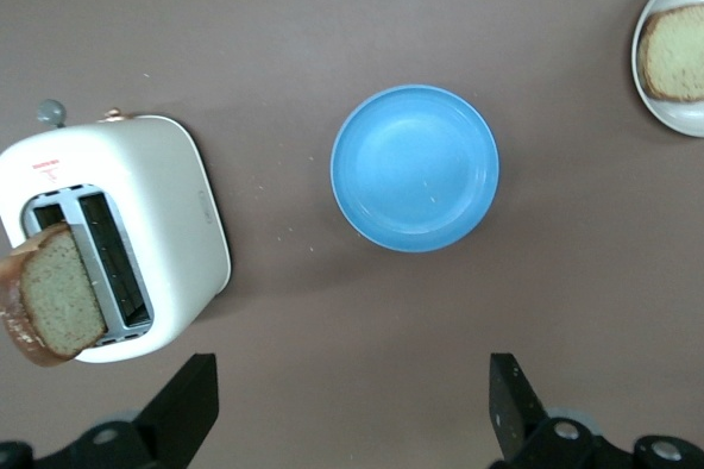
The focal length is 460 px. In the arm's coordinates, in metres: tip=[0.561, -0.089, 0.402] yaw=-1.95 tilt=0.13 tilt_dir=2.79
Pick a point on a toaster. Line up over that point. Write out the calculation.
Toaster: pixel (123, 177)
Going straight down, the gripper lands at: (374, 168)
Error right in the image ≈ -0.220 m
Error up in the image ≈ 0.022 m
Image right, in the arm's axes = (cos(yaw), sin(yaw)) = (cos(-1.95), sin(-1.95)) = (-0.370, -0.929)
Image up, in the arm's axes = (-sin(yaw), cos(yaw)) = (0.929, -0.370)
Move = error right · image right + error up · image up = -0.220 · (-0.370, -0.929) + 0.022 · (0.929, -0.370) = (0.102, 0.196) m
Target = tip + move = (0.561, -0.089) + (0.102, 0.196) = (0.663, 0.107) m
Length of the move = √(0.102² + 0.196²) = 0.221 m
Lined up before the move (within 0.02 m)? 0.221 ≥ 0.02, so no
